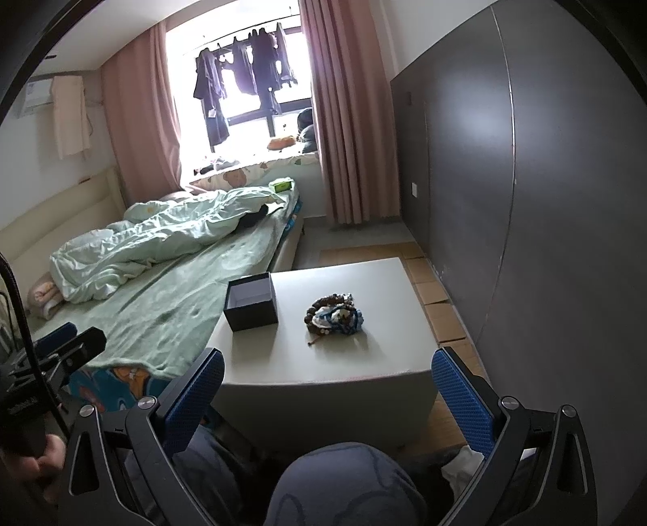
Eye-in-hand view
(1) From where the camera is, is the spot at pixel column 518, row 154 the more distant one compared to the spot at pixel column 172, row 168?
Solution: No
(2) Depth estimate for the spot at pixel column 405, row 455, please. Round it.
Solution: About 0.6 m
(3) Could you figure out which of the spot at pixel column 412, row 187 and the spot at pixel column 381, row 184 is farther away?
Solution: The spot at pixel column 381, row 184
